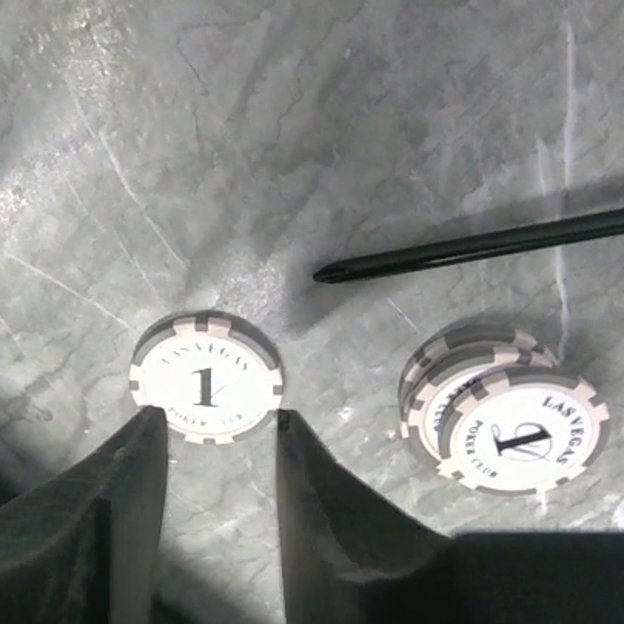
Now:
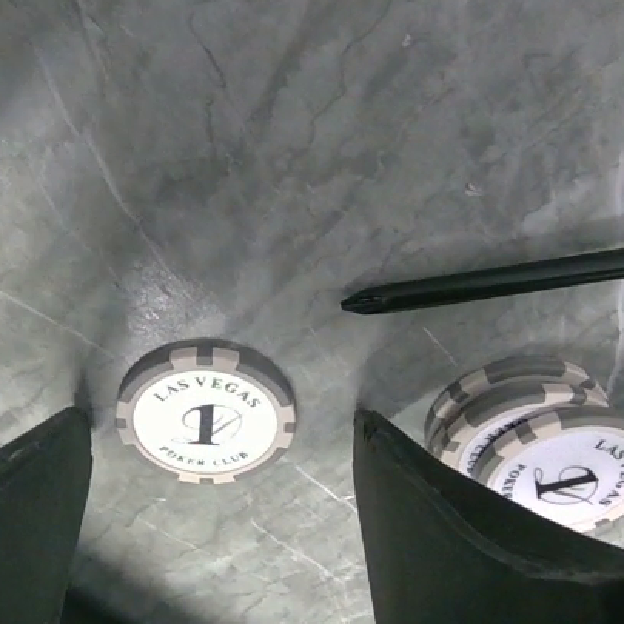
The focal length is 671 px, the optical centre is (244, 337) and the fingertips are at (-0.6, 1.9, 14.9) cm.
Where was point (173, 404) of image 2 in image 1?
[177, 367]
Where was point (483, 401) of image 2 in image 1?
[441, 364]
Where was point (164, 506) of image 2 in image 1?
[174, 467]
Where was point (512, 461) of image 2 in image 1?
[470, 417]
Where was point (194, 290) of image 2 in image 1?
[191, 265]
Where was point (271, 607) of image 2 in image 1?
[275, 575]
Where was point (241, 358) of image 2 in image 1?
[232, 326]
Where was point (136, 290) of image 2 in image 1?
[144, 266]
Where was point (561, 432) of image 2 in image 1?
[509, 388]
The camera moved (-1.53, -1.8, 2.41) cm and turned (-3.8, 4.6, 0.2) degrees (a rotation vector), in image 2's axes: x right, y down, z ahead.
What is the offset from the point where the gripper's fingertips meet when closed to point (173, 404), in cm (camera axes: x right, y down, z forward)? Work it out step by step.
In image 1: (177, 367)
Lens distortion: small
With the camera's turn undone = (177, 367) rotated by (3.8, -4.6, -0.2) degrees = (122, 323)
Disparity in y = 323 - 404 = -81 px
Pixels from centre = 323 - 337 = -14 px
Depth = (focal length * move down - pixels from centre * move ahead) / disparity = (671 * (-1.8) - (-14) * 2.41) / (-81) = (-1207.8 - (-33.74)) / (-81) = -1174.06 / (-81) = 14.5 cm
Right of the camera = (x - centre x) * depth / focal length = (173 - 244) * 14.5 / 671 = -1.5 cm
Down from the camera = (y - centre y) * depth / focal length = (404 - 337) * 14.5 / 671 = 1.4 cm
From the fingertips = (right, down, depth) - fingertips = (-1.5, 1.4, 14.5) - (-0.6, 1.9, 14.9) = (-0.9, -0.5, -0.4) cm
Would the fingertips close on that exact spot? yes
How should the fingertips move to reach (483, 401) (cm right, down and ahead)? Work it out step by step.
In image 1: (441, 364)
Lens distortion: small
With the camera's turn undone = (441, 364) rotated by (3.8, -4.6, -0.2) degrees = (384, 319)
Disparity in x = 384 - 483 = -99 px
Pixels from centre = 384 - 244 = 140 px
Depth = (focal length * move right - pixels from centre * move ahead) / disparity = (671 * (-1.53) - 140 * 2.41) / (-99) = (-1026.63 - 337.4) / (-99) = -1364.03 / (-99) = 13.8 cm
Right of the camera = (x - centre x) * depth / focal length = (483 - 244) * 13.8 / 671 = 4.9 cm
Down from the camera = (y - centre y) * depth / focal length = (401 - 337) * 13.8 / 671 = 1.3 cm
From the fingertips = (right, down, depth) - fingertips = (4.9, 1.3, 13.8) - (-0.6, 1.9, 14.9) = (5.5, -0.6, -1.1) cm
Would the fingertips close on that exact spot? no
